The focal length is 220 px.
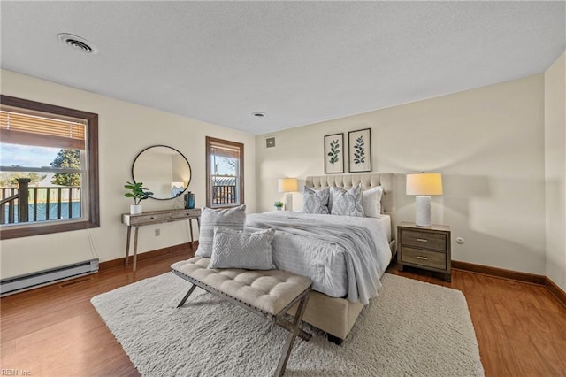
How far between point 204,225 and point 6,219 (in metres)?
2.38

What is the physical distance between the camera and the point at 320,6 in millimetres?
1543

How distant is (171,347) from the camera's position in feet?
5.24

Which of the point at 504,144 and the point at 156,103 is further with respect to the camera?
the point at 156,103

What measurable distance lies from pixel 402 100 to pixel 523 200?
1944 mm

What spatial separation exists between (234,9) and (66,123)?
9.53 feet

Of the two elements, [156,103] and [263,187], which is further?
[263,187]

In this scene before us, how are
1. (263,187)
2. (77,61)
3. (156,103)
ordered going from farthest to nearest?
1. (263,187)
2. (156,103)
3. (77,61)

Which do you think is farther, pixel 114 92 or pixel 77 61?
pixel 114 92

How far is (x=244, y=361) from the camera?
1465 millimetres

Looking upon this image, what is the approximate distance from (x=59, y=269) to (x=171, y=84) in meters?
2.70

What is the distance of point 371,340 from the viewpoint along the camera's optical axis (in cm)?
165

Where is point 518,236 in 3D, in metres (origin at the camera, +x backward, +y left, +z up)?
(-2.64, -2.88, -0.59)

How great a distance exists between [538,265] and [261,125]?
4.60 meters

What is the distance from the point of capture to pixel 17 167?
255cm

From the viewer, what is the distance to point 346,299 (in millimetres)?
1609

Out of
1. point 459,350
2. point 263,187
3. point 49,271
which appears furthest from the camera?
point 263,187

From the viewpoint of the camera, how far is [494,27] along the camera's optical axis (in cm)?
175

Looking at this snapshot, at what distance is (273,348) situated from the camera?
1.58m

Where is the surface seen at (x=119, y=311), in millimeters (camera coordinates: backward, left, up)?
(-2039, 1540, -1164)

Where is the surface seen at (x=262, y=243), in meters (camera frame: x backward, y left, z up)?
(-1.93, 0.19, -0.49)

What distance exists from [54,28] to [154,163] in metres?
2.13

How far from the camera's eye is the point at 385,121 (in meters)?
3.58
